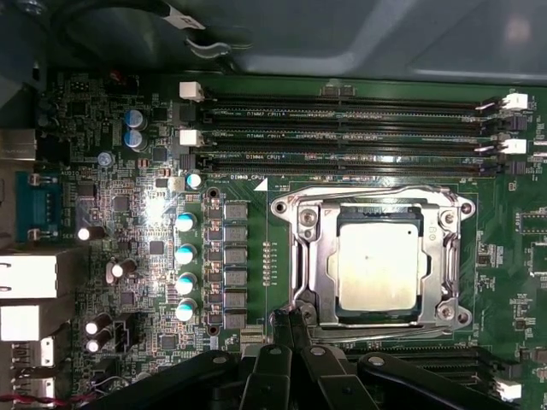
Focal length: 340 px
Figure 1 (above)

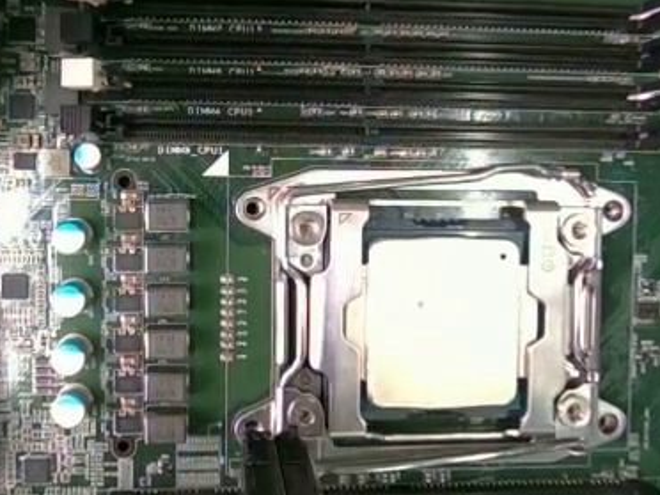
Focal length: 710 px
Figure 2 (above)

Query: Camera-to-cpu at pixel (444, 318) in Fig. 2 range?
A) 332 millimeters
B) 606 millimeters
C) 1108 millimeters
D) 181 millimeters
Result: D
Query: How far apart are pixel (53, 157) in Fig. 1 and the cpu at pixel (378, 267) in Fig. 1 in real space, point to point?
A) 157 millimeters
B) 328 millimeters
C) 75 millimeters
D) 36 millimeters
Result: A
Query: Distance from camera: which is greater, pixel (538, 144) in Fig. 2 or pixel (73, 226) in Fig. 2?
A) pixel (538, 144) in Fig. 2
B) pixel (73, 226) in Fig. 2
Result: A
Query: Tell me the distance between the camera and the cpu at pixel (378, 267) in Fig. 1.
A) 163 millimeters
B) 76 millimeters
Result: A
